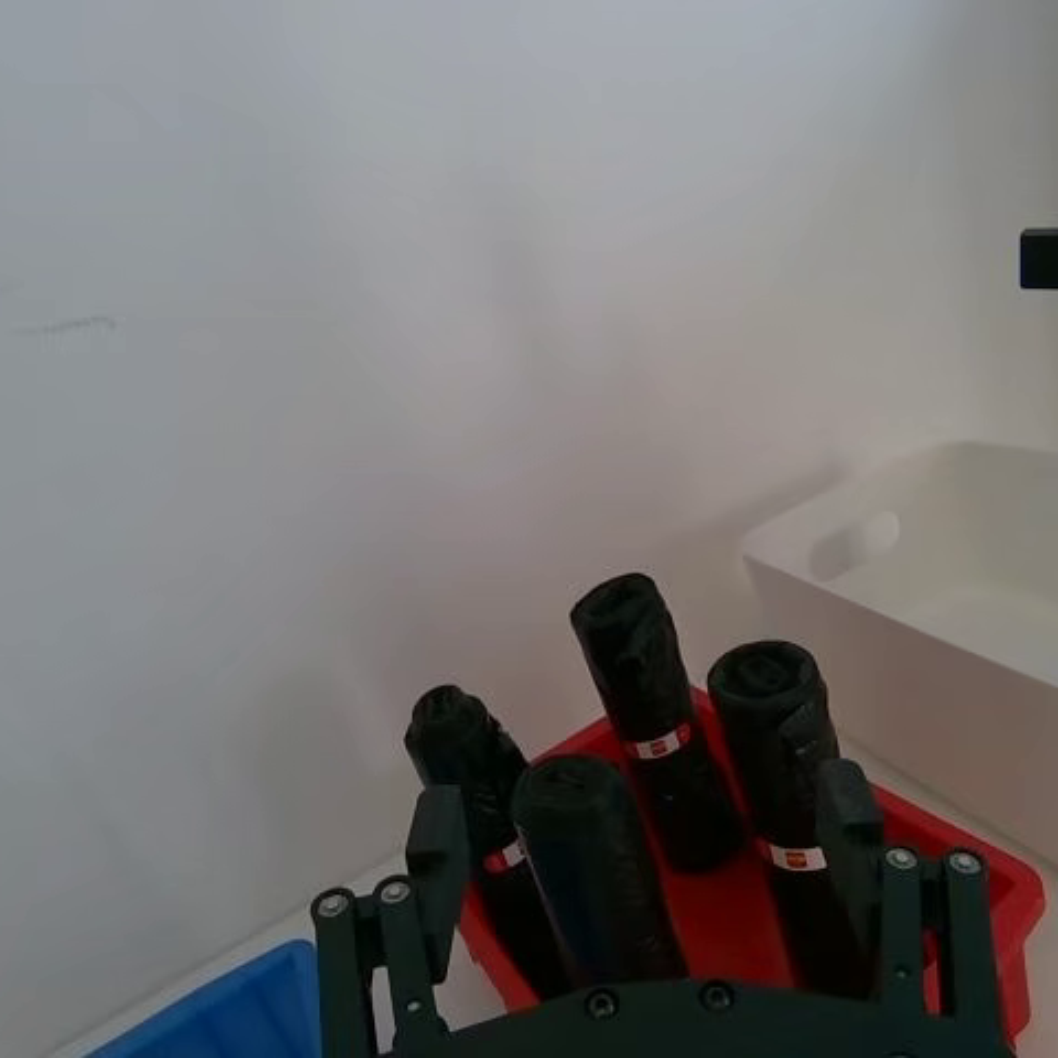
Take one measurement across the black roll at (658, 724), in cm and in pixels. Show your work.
Real size ≈ 3.7 cm
Edge pixels: (620, 739), (692, 711)
Size in pixels = √((692 − 620)² + (739 − 711)²) = 77 px
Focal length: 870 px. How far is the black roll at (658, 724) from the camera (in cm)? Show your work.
Depth = focal length × real size ÷ size in pixels = 870 × 3.7 ÷ 77 = 41.8 cm
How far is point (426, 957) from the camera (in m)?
0.151
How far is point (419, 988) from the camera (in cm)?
14.5
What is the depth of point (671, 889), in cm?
45.0
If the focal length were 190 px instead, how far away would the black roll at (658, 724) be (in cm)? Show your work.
Depth = focal length × real size ÷ size in pixels = 190 × 3.7 ÷ 77 = 9.1 cm
